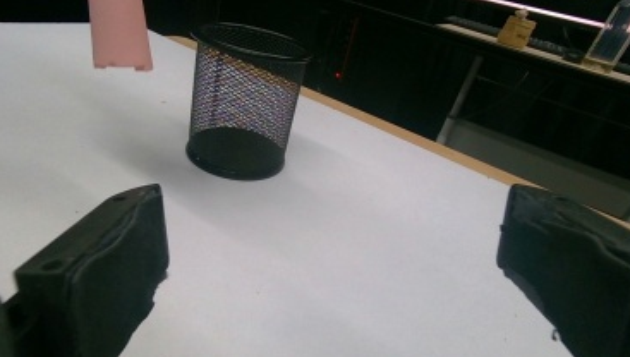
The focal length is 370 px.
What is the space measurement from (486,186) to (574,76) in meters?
0.788

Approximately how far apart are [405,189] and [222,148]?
170 mm

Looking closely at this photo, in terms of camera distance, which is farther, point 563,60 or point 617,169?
point 617,169

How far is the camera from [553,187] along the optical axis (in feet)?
5.246

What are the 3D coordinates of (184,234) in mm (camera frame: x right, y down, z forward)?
(-78, 33, 221)

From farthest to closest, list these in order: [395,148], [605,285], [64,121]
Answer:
1. [395,148]
2. [64,121]
3. [605,285]

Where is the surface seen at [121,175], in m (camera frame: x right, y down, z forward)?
(-0.135, -0.002, 0.254)

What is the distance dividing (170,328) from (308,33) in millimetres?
1798

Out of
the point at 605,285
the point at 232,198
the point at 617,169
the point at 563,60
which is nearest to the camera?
the point at 605,285

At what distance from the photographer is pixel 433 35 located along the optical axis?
1.079m

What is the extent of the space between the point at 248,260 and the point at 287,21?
1.722 metres

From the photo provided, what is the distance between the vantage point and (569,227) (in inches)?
2.84

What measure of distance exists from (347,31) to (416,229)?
5.453ft

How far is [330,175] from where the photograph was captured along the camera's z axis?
33.2cm

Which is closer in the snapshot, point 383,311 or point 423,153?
point 383,311

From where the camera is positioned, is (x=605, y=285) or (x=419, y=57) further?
(x=419, y=57)

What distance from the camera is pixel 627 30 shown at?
104.6 cm

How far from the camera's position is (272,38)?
0.302 metres

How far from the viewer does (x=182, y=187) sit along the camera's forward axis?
10.23 inches

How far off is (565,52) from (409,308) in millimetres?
1336

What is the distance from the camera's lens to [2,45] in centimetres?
39.9

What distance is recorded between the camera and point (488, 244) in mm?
295

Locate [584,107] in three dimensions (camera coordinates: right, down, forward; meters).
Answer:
(1.040, -0.276, 1.469)
